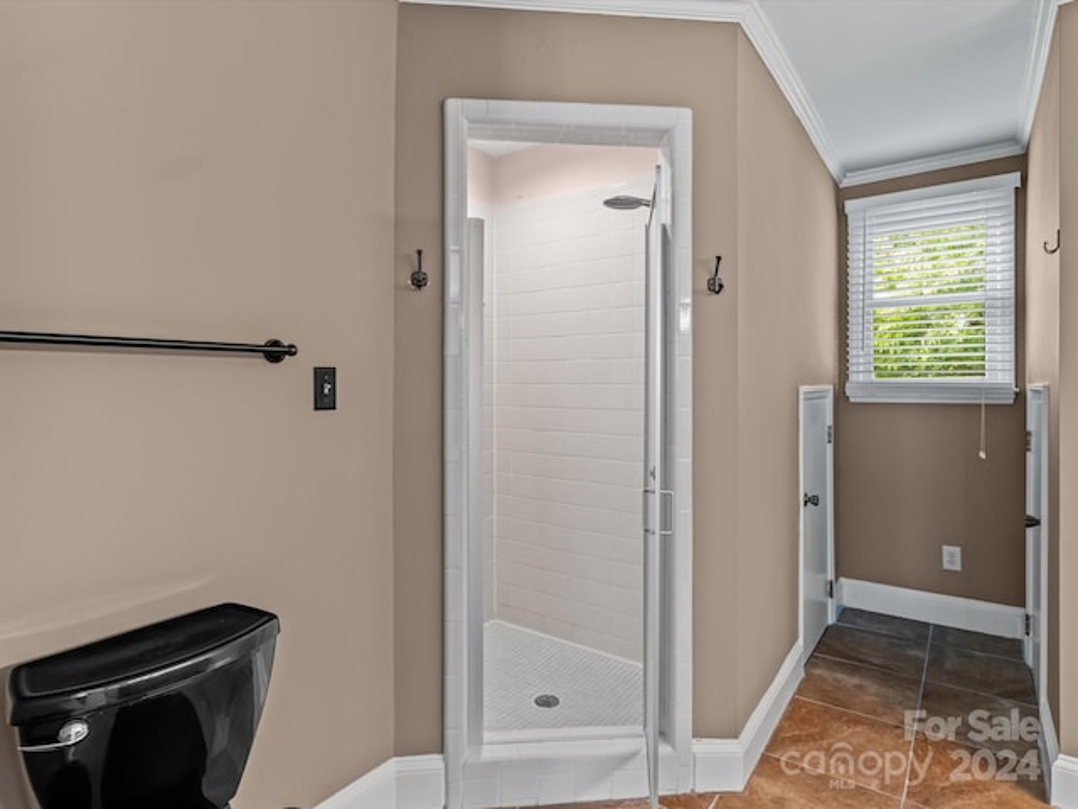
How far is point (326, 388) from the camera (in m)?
1.68
